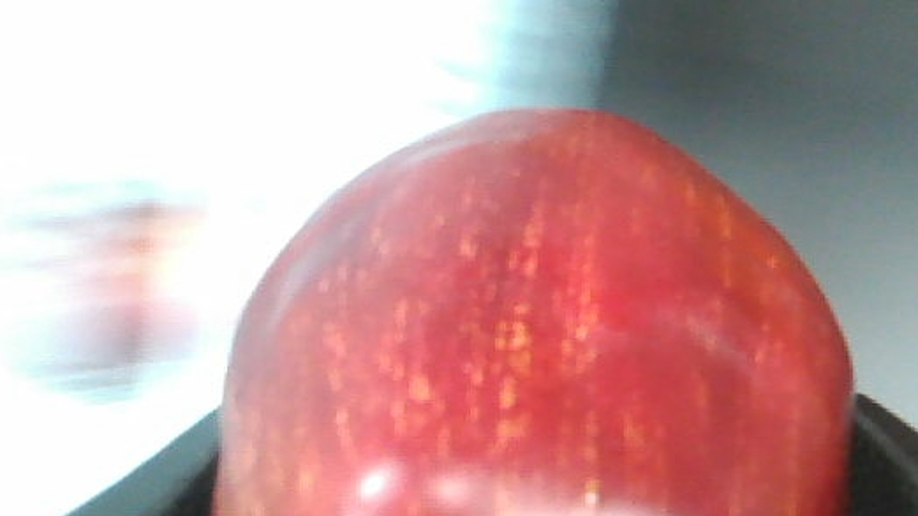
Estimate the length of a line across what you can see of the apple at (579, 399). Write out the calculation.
Physical size ≈ 7.1 cm
Opposite edges: (224, 399), (851, 399)
Size in the image = 851 − 224 = 627 px
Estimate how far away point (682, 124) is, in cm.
37.5
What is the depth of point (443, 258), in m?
0.094
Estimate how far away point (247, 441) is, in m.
0.090
